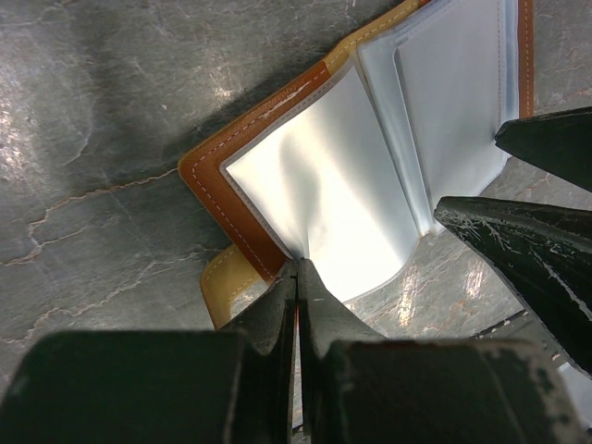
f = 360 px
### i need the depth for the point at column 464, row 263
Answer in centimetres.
21.9 cm

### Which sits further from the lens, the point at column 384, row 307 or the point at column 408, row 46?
The point at column 384, row 307

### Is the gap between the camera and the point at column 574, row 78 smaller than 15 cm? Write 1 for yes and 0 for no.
0

